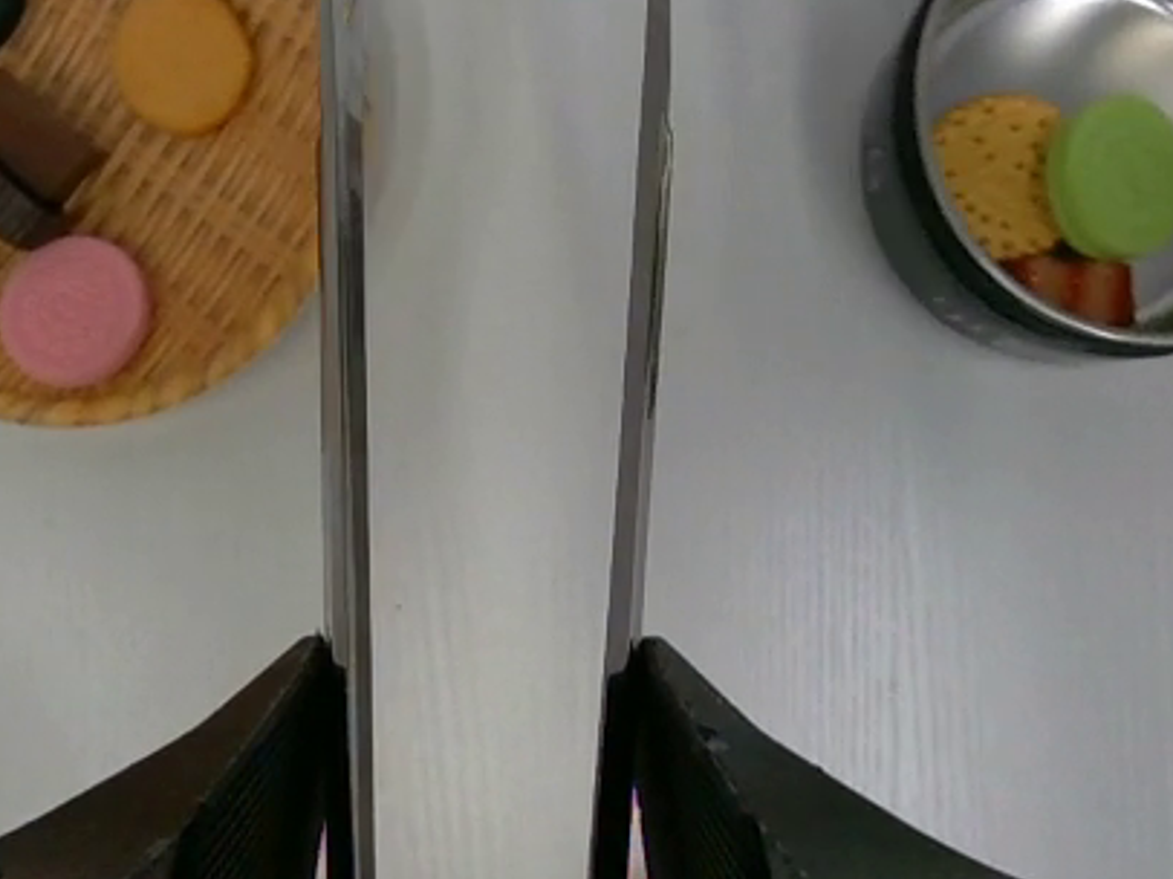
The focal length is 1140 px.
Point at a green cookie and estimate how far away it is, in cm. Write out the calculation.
Location: (1119, 183)
Endpoints: (1118, 96), (1118, 258)
Size in the image = 258 - 96 = 162 px
Physical size ≈ 4.4 cm
Depth = focal length × physical size / size in the image = 1140 × 4.4 / 162 = 31.0 cm
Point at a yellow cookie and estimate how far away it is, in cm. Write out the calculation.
Location: (180, 41)
Endpoints: (114, 60), (252, 60)
Size in the image = 252 - 114 = 138 px
Physical size ≈ 4.1 cm
Depth = focal length × physical size / size in the image = 1140 × 4.1 / 138 = 33.9 cm
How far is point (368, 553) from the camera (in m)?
0.339
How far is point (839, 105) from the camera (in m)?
0.324
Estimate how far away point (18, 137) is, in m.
0.317
